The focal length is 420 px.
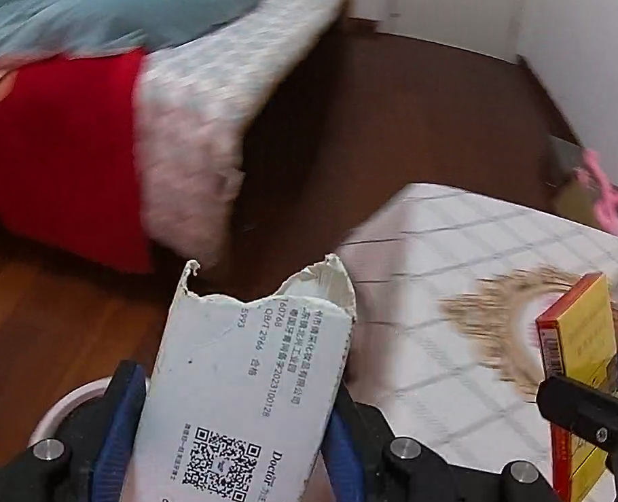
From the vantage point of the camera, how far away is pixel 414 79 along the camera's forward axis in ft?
6.130

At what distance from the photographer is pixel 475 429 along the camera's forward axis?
327 millimetres

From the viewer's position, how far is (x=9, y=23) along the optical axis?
707 mm

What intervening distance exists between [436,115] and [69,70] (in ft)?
4.604

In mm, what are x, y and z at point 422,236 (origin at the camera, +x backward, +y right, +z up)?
(-484, 136, 17)

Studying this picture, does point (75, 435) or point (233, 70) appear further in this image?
point (233, 70)

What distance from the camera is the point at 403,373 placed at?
36.2 centimetres

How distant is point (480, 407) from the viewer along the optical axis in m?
0.342

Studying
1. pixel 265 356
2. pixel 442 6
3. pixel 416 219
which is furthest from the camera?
pixel 442 6

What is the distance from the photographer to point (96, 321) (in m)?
0.843

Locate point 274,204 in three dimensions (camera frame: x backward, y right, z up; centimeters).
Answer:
(-115.3, -9.6, 13.0)

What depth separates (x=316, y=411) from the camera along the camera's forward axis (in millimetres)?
95

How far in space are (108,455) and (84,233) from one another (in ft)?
2.825

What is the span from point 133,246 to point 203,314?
772 mm

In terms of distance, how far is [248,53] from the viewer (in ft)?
2.442

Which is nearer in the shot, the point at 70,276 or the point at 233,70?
the point at 233,70

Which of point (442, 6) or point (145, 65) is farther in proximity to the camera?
point (442, 6)

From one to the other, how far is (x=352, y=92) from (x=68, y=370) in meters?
1.494

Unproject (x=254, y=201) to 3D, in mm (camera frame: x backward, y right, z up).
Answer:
(-1157, -151, 139)

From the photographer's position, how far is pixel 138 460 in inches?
3.43

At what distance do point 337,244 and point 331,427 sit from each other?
0.976 meters

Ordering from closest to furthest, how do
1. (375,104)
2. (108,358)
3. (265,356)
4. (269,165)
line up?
(265,356) → (108,358) → (269,165) → (375,104)

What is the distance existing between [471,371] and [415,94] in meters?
1.620
